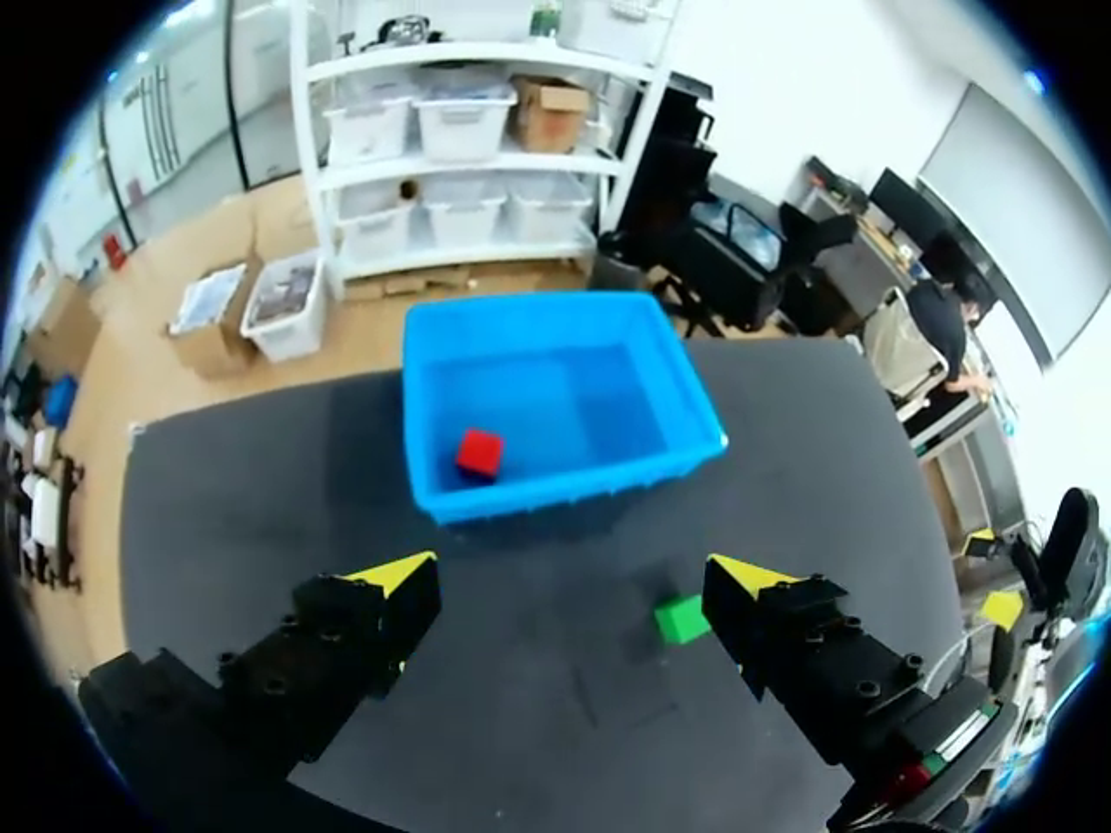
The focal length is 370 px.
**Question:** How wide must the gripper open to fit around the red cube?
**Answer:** 1.2 inches

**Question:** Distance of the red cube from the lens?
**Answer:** 10.4 inches

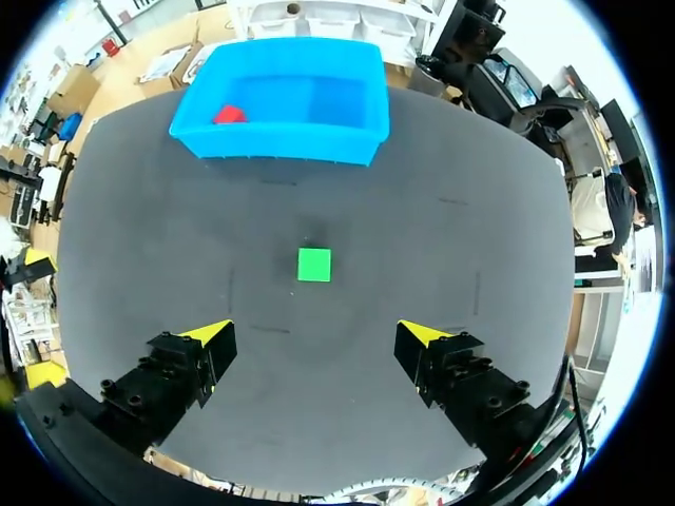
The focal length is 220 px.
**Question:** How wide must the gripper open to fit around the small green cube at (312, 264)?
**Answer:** 1.2 inches

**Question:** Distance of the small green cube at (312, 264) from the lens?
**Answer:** 7.8 inches

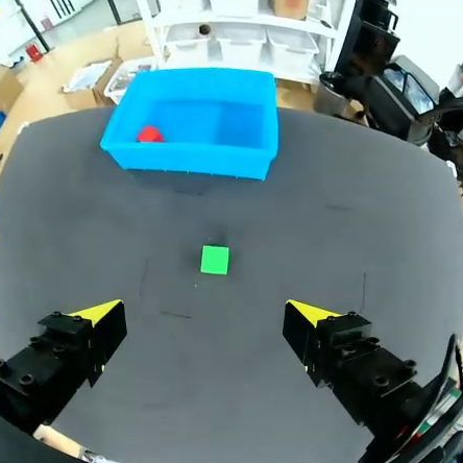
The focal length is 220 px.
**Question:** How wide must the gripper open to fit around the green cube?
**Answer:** 1.3 inches

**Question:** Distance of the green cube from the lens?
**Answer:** 9.4 inches

